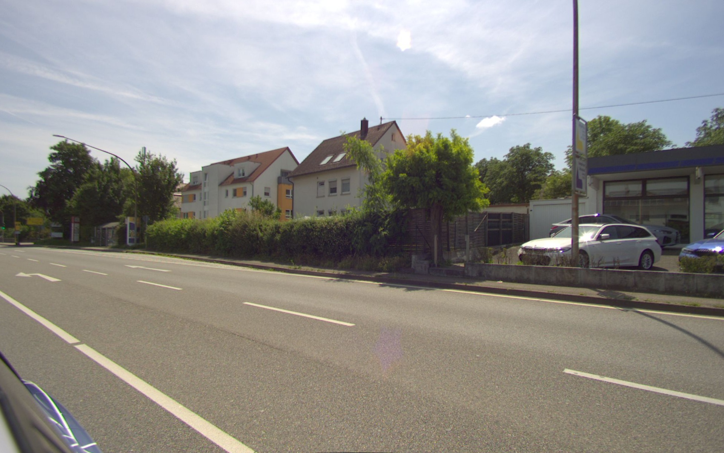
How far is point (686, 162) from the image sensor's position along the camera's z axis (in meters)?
14.6

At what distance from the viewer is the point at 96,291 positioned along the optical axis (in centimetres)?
986

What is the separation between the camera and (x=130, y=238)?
37.5 meters

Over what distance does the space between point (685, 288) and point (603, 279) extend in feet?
4.54

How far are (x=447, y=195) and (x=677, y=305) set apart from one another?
19.7ft

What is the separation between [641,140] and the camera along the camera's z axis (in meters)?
35.9

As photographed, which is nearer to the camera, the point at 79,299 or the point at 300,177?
the point at 79,299

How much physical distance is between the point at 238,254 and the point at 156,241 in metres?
15.1

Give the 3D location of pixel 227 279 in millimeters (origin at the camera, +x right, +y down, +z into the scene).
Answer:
(-4148, 1686, 12144)

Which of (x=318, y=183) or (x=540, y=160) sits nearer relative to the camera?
(x=318, y=183)

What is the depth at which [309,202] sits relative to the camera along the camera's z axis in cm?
3875

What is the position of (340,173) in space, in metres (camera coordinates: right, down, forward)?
(-1.51, -4.74, 35.34)

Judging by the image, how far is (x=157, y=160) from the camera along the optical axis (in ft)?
127

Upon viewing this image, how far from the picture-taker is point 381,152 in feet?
45.1

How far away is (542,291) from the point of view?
7.92 m

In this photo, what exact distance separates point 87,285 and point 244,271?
197 inches

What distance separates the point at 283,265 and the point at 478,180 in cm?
838

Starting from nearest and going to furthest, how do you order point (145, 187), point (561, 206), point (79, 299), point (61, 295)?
point (79, 299) < point (61, 295) < point (561, 206) < point (145, 187)

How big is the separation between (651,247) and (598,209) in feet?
25.3

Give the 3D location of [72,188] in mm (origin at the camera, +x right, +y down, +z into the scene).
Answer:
(-39064, -4909, 51842)

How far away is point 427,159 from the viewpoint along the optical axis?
11253 millimetres

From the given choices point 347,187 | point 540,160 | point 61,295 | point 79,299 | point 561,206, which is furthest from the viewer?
point 540,160

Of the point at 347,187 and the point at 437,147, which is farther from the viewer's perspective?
the point at 347,187
